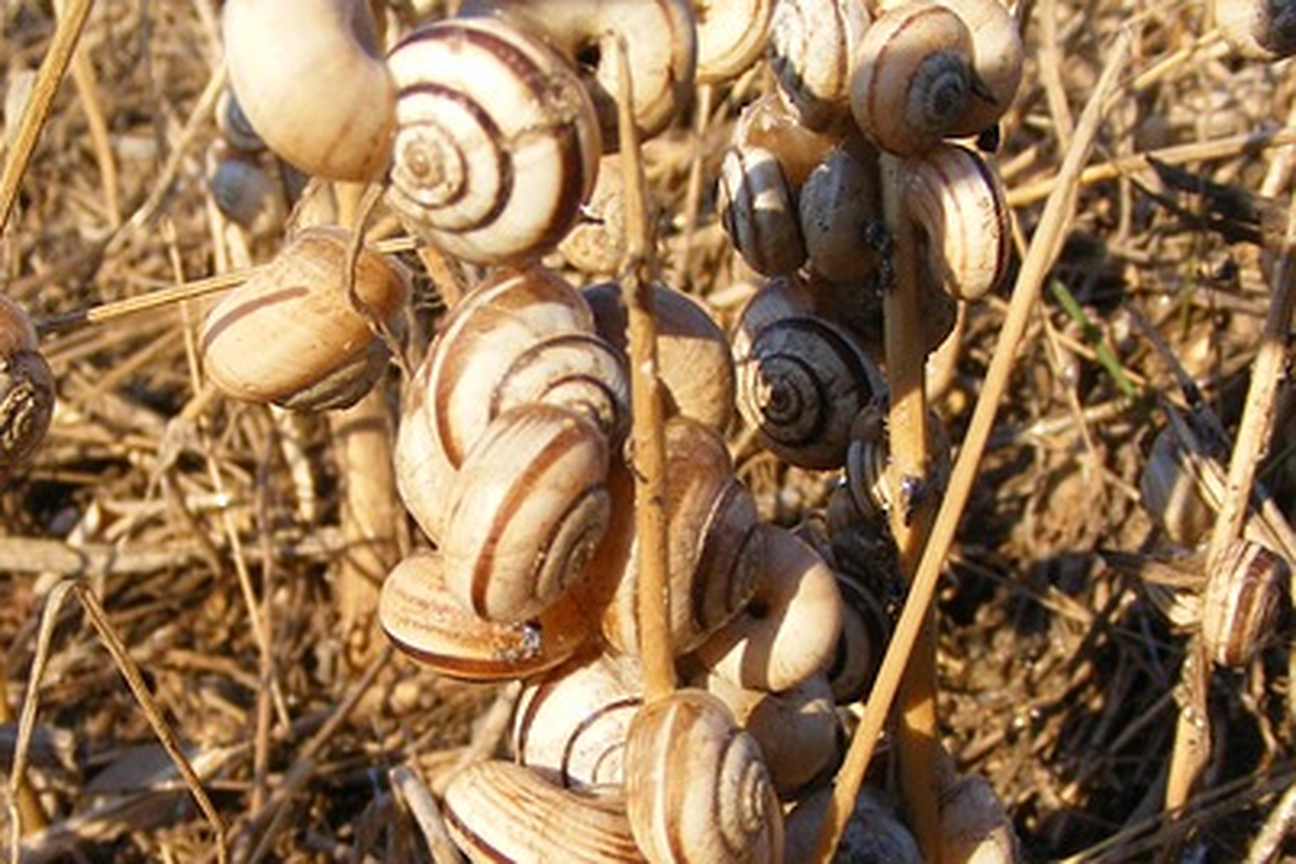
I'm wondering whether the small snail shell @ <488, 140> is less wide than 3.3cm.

Yes.

